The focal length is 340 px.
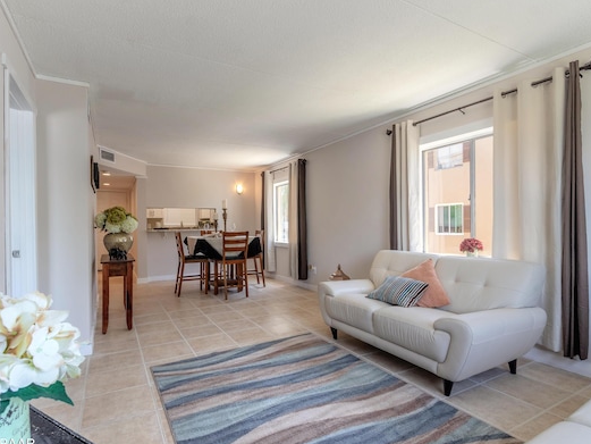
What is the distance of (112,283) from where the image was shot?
6.75m

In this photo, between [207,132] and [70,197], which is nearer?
[70,197]

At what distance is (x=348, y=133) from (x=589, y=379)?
3.60m

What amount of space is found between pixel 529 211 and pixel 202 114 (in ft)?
10.9

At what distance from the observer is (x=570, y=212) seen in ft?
7.66

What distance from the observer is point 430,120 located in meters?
3.52

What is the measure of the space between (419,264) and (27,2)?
11.0 feet

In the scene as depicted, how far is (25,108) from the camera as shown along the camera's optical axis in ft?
8.61

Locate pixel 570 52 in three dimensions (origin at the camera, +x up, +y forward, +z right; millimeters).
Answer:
(1254, 2439, 2040)

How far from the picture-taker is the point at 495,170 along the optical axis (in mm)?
2847

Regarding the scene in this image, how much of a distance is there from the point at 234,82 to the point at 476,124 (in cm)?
226

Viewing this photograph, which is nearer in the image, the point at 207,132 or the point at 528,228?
the point at 528,228

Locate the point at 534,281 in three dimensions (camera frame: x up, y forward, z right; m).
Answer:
(-0.42, 2.34, 1.71)

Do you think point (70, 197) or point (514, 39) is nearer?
point (514, 39)

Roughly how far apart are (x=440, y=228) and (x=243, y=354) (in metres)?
2.39

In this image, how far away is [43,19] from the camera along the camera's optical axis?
2.12m

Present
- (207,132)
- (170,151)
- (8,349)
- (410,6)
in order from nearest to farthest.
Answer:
(8,349) → (410,6) → (207,132) → (170,151)

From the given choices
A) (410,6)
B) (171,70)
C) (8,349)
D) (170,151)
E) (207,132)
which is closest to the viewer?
(8,349)

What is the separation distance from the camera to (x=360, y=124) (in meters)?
4.29

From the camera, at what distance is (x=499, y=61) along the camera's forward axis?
2.62m

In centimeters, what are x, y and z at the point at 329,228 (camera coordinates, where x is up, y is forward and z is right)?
(-11, 526, 54)

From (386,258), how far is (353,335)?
3.17 ft

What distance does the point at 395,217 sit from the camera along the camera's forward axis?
3808 mm
